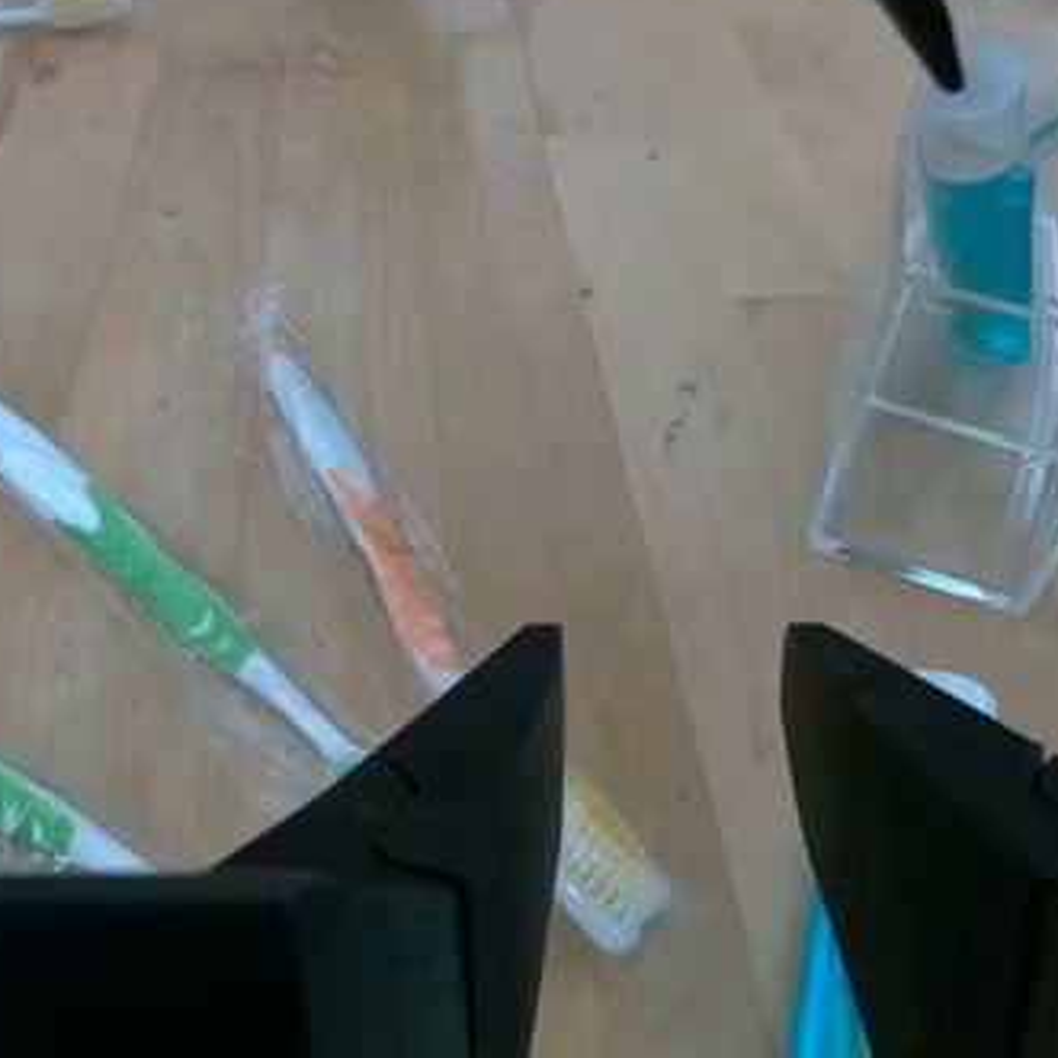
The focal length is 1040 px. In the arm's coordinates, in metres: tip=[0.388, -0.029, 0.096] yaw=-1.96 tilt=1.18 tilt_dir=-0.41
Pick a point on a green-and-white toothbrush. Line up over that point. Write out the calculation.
Green-and-white toothbrush: pixel (36, 469)
Spot straight below the gripper: (614, 1008)
Offset right in the picture: about -0.131 m
Offset up in the picture: about 0.108 m
Picture right, in the arm's axes = (cos(yaw), sin(yaw)) = (cos(-1.96), sin(-1.96)) = (-0.379, -0.925)
Picture up, in the arm's axes = (-sin(yaw), cos(yaw)) = (0.925, -0.379)
Move = offset right * picture right + offset up * picture up = -0.131 * (-0.379, -0.925) + 0.108 * (0.925, -0.379) = (0.150, 0.080) m
Goal = tip + move = (0.388, -0.029) + (0.150, 0.080) = (0.538, 0.051) m
Distance to move = sqrt(0.150^2 + 0.080^2) = 0.170 m
Lined up to begin with (within 0.02 m)? 0.170 >= 0.02, so no
